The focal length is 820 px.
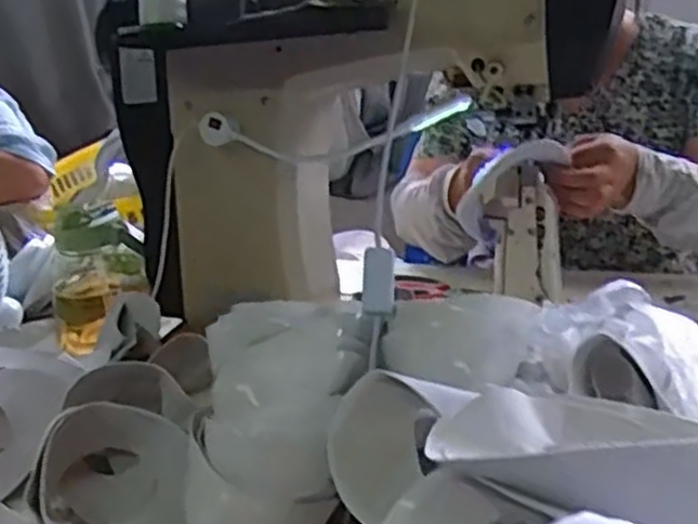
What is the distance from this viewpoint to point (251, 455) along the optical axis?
0.607 m

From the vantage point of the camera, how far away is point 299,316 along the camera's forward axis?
27.37 inches

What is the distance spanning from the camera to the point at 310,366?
0.638 meters

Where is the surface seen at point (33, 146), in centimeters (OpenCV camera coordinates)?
(-50.8, -18.5, 129.0)

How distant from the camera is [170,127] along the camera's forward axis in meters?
0.927

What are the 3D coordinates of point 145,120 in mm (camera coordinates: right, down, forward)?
(-235, -163, 933)

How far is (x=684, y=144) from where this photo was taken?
1.033 m

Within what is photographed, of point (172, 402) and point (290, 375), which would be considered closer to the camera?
point (290, 375)

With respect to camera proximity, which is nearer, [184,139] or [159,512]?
[159,512]

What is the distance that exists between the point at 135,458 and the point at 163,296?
227mm

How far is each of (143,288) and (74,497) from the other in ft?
0.803

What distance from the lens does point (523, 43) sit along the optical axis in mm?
787

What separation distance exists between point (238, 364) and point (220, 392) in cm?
2.7

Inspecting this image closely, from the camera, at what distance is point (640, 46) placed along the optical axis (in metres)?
1.079

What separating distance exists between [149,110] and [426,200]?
37.3 cm

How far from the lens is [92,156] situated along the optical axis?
1.507 metres

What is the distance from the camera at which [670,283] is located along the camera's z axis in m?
1.038

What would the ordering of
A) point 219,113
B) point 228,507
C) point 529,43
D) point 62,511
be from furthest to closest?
point 219,113 > point 529,43 > point 62,511 > point 228,507

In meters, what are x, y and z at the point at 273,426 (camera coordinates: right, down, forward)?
(-0.057, 0.122, 0.616)

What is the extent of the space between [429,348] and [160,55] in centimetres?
47.9

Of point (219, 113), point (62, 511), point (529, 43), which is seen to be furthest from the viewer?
point (219, 113)

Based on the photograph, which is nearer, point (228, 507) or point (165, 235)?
point (228, 507)

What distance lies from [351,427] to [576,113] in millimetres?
621
